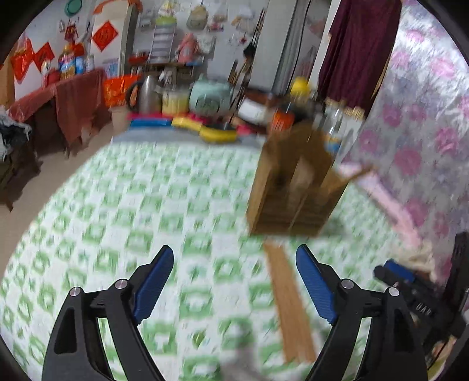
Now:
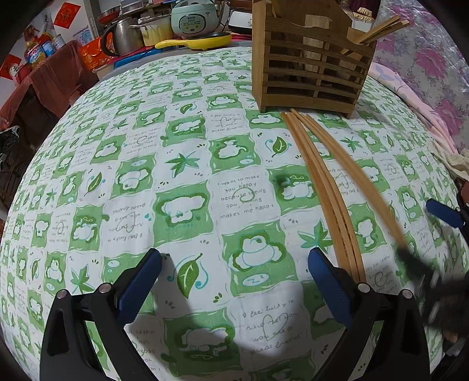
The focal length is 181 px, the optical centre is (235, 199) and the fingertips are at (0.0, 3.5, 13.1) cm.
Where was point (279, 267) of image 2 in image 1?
[247, 338]
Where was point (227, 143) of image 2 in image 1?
[224, 264]
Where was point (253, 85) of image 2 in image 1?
[248, 211]
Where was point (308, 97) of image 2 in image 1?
[285, 227]
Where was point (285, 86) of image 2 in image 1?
[270, 220]
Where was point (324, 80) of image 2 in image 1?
[299, 215]
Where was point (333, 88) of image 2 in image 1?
[306, 219]
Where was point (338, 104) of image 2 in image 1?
[308, 229]
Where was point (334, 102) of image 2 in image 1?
[304, 228]
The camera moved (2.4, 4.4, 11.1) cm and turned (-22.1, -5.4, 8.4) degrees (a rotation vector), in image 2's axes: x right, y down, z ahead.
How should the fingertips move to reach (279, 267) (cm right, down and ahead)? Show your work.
Match in image 1: (247, 338)
Lens distortion: too large to triangulate
Estimated depth ~ 10.8 cm
Right of the camera ~ 2.8 cm
Down from the camera ~ 4.4 cm
Offset = (right, down, depth) - fingertips = (2.8, 4.4, 10.8) - (0.0, 3.5, 13.1) = (2.8, 0.9, -2.3) cm
Would closing now pinch that exact spot? maybe
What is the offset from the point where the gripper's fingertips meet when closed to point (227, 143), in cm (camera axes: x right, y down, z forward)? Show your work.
Match in image 1: (224, 264)
Lens distortion: too large to triangulate
Estimated depth ~ 16.5 cm
Right of the camera ~ -0.7 cm
Down from the camera ~ -5.3 cm
Offset = (right, down, depth) - fingertips = (-0.7, -5.3, 16.5) - (0.0, 3.5, 13.1) = (-0.7, -8.8, 3.4) cm
Would closing now pinch that exact spot? no
